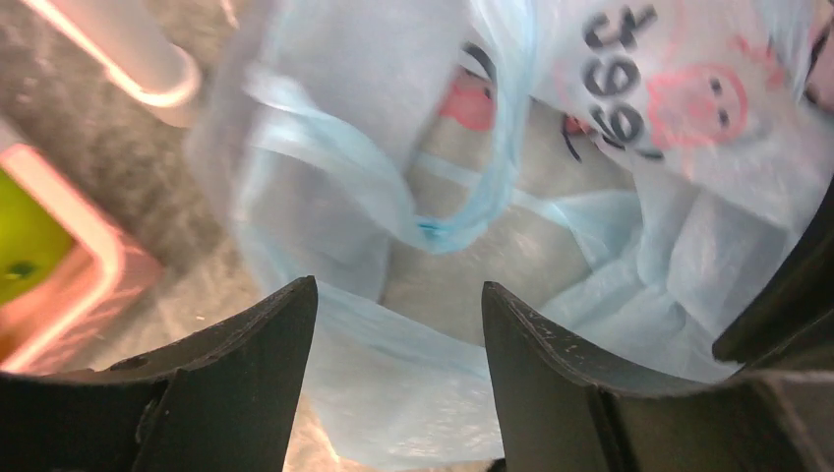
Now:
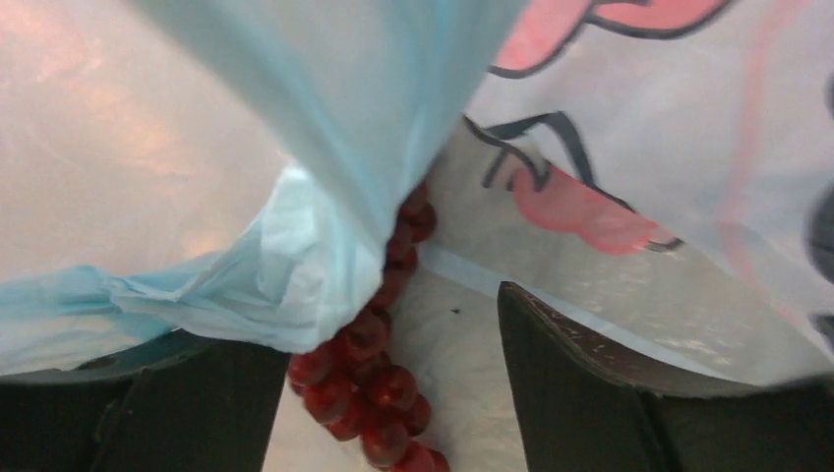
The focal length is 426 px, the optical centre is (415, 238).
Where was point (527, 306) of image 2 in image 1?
on the gripper
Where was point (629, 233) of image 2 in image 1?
[484, 115]
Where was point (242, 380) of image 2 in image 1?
on the gripper
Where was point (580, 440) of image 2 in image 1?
on the gripper
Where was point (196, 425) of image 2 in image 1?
on the gripper
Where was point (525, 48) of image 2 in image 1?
out of view
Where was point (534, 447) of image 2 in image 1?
on the gripper
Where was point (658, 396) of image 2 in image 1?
on the gripper
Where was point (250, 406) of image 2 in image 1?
on the gripper
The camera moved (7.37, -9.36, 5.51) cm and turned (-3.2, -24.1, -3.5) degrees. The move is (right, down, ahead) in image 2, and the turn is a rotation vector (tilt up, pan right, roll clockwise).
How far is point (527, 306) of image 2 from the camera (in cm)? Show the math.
Match in image 1: it moves with the camera, so can't triangulate
Depth ~ 11.5 cm
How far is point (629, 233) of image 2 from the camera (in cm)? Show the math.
Match in image 1: (484, 115)
Lens distortion: small
Corrected for the turn = (484, 115) rotated by (3.2, 24.1, 3.5) degrees = (709, 74)
Shift in y = 74 - 233 = -159 px
Pixels from centre = 74 - 238 = -164 px
Depth = (focal length * move down - pixels from centre * move ahead) / shift = (426 * (-9.36) - (-164) * 5.51) / (-159) = (-3987.36 - (-903.64)) / (-159) = -3083.72 / (-159) = 19.4 cm
